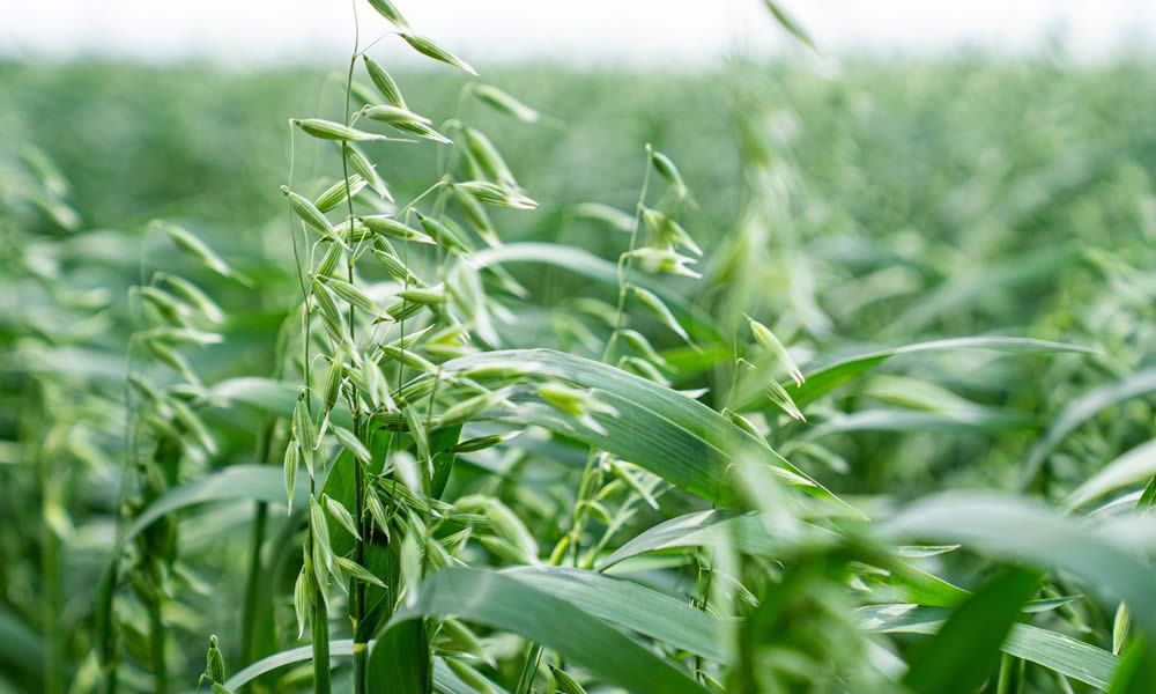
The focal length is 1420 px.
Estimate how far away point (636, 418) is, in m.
0.339
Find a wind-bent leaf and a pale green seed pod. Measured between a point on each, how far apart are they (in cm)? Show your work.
Wind-bent leaf: at (641, 422), depth ≈ 33.8 cm
Pale green seed pod: at (334, 131), depth ≈ 32.4 cm
Gap in the image plane ≈ 9.8 cm
Depth gap = 33.8 − 32.4 = 1.4 cm
Distance = √(gap in the image plane² + depth gap²) = √(9.8² + 1.4²) = 9.9 cm
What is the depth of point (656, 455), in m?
0.334
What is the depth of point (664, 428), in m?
0.340
